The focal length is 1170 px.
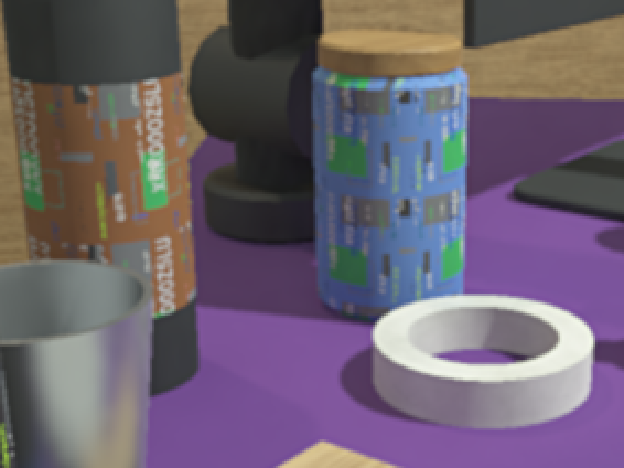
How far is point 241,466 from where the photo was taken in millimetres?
503

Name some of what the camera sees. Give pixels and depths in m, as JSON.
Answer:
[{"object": "bottle", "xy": [100, 67], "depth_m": 0.520}, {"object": "jar", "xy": [389, 168], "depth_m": 0.620}]

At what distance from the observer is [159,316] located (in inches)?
22.19

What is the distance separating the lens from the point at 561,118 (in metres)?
1.159

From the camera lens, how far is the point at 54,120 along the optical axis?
0.529 metres

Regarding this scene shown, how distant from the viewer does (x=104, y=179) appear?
1.755 feet
